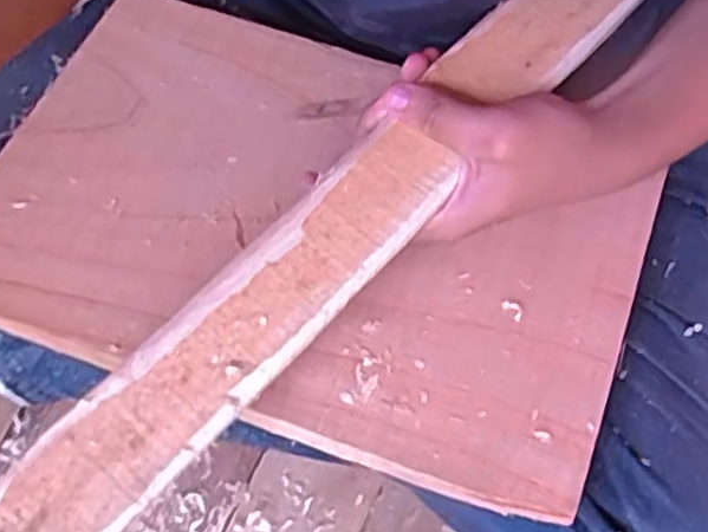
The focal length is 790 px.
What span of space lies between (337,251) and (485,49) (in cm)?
11.8

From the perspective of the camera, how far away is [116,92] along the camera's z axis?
0.439 meters

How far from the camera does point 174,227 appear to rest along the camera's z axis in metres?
0.400

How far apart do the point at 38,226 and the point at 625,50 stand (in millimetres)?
308

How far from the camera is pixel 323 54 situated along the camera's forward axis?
0.441m

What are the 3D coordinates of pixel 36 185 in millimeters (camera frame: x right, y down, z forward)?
(-160, -42, 416)

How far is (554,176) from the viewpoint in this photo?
33.8 centimetres

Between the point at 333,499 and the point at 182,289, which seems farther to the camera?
the point at 333,499

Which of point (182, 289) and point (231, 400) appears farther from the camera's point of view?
point (182, 289)

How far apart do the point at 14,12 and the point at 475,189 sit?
0.501m

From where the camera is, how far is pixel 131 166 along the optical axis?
16.45 inches

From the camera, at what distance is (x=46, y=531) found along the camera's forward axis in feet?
1.018

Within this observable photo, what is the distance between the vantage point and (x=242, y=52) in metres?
0.451

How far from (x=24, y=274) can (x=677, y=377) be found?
0.311m

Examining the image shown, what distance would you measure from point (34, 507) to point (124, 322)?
9.2 centimetres

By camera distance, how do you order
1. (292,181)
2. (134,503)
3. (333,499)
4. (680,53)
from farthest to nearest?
(333,499) > (292,181) > (680,53) > (134,503)

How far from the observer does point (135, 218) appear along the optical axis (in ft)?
1.325

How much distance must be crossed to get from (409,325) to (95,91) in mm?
220

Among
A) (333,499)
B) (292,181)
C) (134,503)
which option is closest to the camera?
(134,503)

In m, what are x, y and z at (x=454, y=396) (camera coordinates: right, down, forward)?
(0.045, 0.057, 0.350)

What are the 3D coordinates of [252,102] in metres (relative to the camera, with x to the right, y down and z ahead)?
(-0.055, -0.089, 0.431)

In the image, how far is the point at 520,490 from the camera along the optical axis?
33.1 centimetres
